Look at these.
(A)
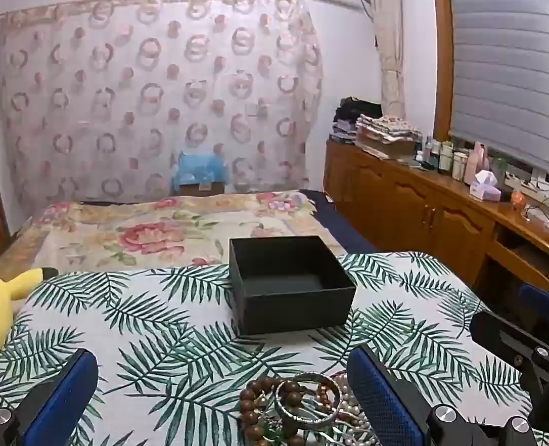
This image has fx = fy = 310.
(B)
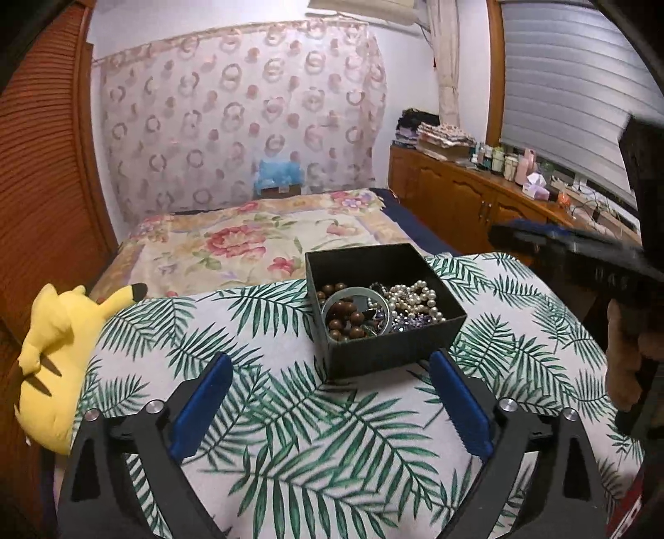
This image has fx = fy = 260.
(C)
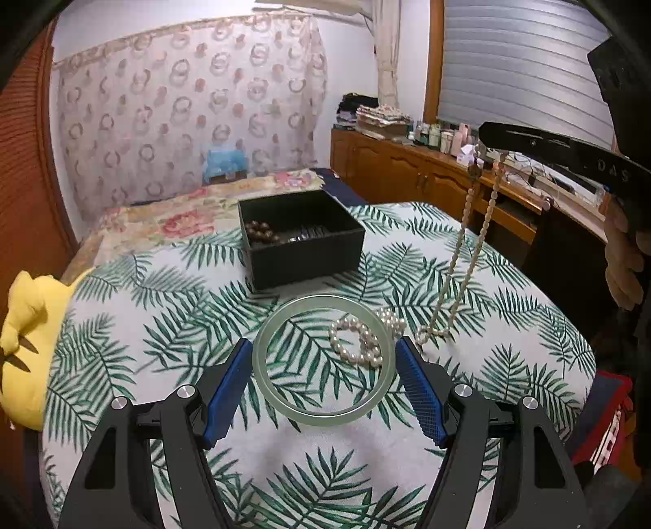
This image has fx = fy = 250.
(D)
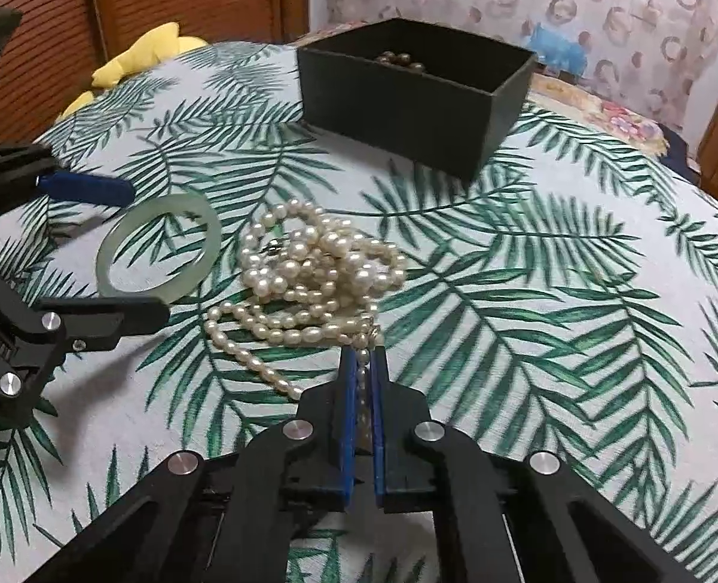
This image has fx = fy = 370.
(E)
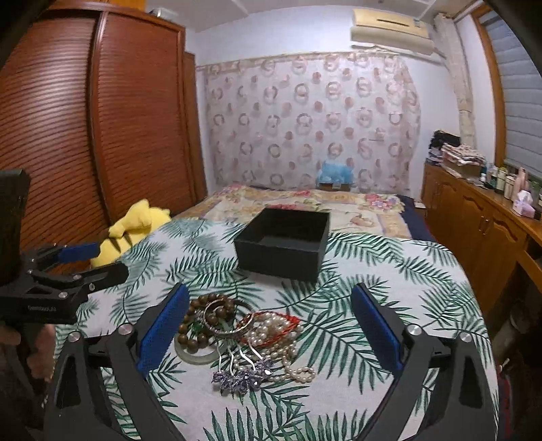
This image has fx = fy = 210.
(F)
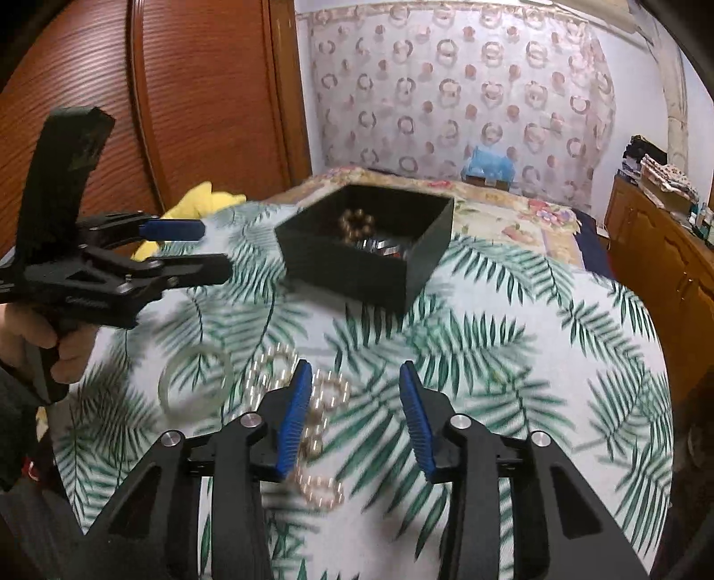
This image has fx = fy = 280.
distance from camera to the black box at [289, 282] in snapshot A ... 0.43 m.
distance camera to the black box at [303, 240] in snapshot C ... 0.25 m.
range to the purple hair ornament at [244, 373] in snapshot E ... 0.17 m.
